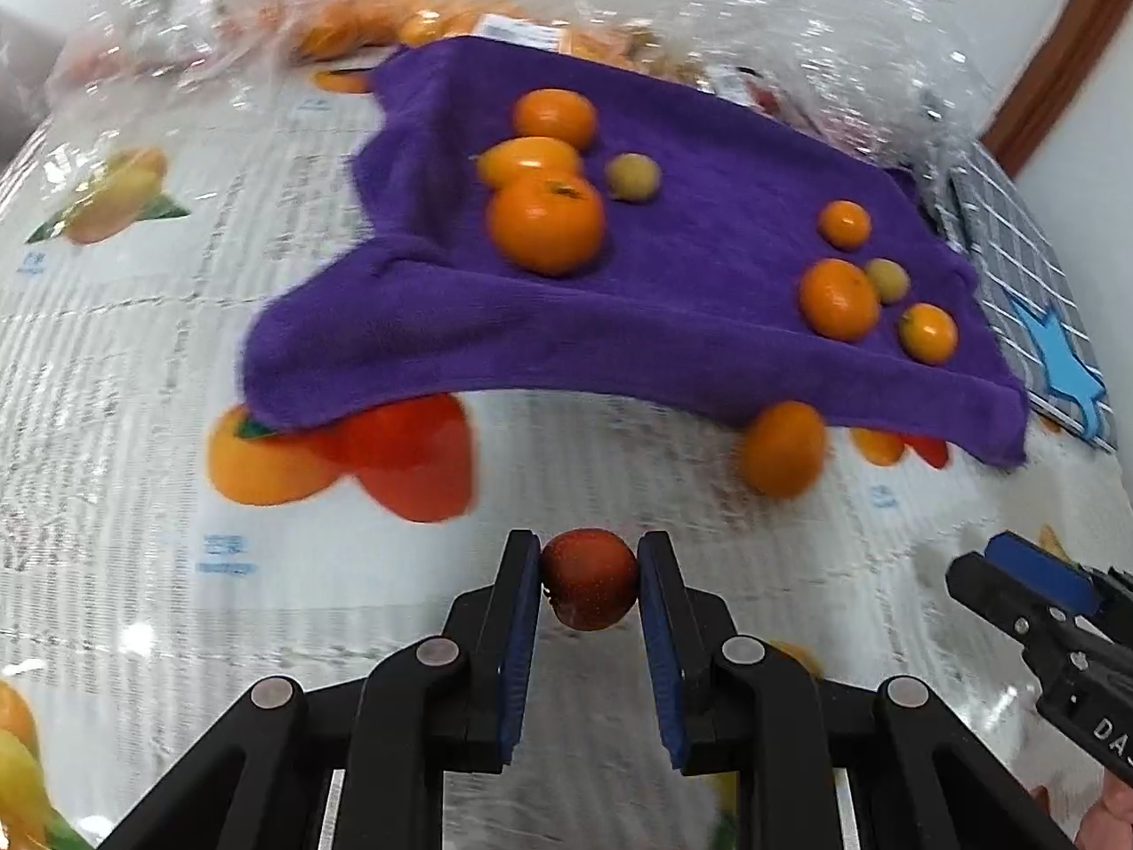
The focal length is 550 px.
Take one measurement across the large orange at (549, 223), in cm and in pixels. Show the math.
Real span ~ 4.4 cm
Edges: (486, 219), (604, 228)
Span in the image = sqrt((604 - 486)**2 + (228 - 219)**2) = 118 px
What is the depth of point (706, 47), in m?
0.333
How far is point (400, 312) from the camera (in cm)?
14.6
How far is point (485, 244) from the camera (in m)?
0.208
